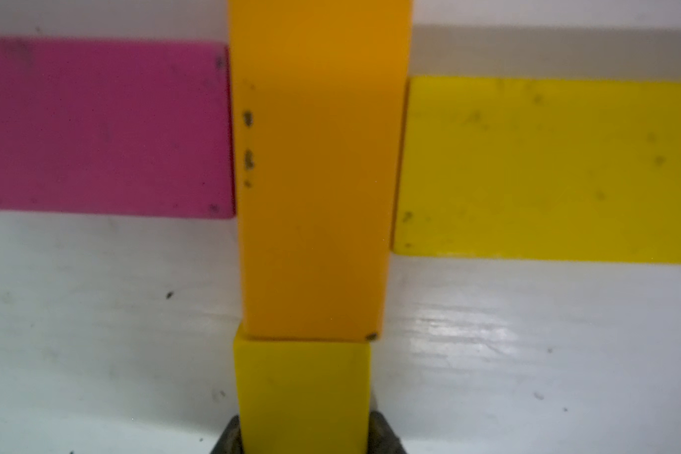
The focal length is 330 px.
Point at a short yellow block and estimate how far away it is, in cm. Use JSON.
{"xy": [305, 413], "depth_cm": 7.7}
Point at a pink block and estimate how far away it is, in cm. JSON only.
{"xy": [64, 126], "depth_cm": 5.9}
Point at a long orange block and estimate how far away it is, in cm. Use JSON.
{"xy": [317, 154], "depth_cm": 5.9}
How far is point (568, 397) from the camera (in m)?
0.089
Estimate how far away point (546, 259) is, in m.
0.064
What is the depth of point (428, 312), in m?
0.084
